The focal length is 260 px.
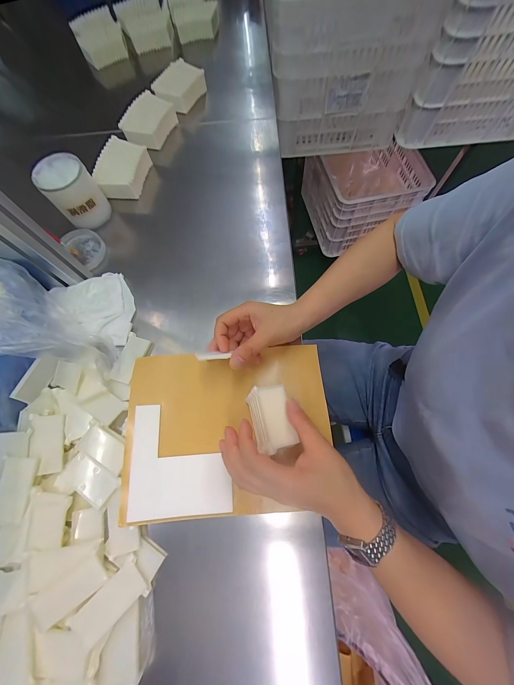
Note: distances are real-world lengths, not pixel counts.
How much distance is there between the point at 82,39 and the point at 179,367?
3.275 ft

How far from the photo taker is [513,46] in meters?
0.508

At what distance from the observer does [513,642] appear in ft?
0.719

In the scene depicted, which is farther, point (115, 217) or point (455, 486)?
point (115, 217)

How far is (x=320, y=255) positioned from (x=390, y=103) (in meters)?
0.613

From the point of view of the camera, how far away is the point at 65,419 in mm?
350

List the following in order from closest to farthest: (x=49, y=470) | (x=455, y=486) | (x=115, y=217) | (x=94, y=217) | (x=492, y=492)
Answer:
(x=492, y=492), (x=455, y=486), (x=49, y=470), (x=94, y=217), (x=115, y=217)

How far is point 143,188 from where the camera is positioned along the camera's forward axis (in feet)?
1.746

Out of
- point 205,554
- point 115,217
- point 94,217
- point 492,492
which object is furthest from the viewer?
point 115,217

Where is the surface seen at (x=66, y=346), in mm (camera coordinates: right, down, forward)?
(-262, 6, 352)

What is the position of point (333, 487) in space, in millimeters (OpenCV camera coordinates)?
(77, 145, 256)

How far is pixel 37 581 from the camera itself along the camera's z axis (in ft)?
0.934

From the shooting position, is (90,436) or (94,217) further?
(94,217)

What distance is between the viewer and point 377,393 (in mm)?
508

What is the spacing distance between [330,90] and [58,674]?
104.7 centimetres

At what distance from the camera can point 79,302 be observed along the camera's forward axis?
424 millimetres

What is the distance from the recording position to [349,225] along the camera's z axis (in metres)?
0.973

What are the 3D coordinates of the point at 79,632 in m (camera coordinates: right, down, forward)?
(-0.190, 0.310, 0.273)

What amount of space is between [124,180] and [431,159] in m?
0.838

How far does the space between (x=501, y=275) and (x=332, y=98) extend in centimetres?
64.3

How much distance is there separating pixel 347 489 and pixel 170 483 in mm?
218

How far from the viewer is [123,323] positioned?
0.414m

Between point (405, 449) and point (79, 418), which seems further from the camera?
point (405, 449)
